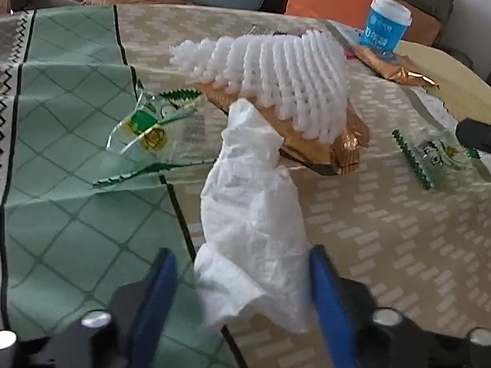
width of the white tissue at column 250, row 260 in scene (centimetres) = 3.7
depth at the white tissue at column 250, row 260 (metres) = 0.108
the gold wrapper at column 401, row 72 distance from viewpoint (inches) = 13.6
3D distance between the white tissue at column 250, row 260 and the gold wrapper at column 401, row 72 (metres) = 0.328
